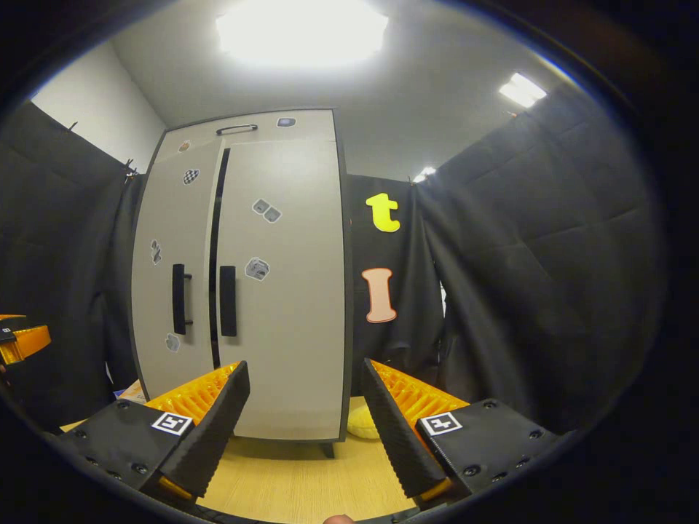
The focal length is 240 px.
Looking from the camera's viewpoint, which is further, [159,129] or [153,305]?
[159,129]

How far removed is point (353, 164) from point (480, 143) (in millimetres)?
855

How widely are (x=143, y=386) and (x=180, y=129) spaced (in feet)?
2.794

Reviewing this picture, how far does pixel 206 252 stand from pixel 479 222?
1.038 metres

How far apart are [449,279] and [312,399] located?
3.082 ft

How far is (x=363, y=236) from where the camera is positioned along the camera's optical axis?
1.267 m

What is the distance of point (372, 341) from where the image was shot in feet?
3.733

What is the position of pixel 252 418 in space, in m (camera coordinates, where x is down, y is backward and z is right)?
(0.384, -0.357, -0.188)

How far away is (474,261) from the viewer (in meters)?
0.947

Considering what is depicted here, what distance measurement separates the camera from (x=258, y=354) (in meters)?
0.374

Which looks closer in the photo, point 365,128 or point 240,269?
point 240,269

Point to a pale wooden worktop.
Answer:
(306, 473)

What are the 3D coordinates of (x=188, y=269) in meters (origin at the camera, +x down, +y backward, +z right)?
(0.015, -0.363, -0.302)

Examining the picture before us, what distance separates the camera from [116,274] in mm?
711

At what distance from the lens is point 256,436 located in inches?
13.74

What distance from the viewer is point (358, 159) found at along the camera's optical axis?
55.50 inches

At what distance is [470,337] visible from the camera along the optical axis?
35.40 inches
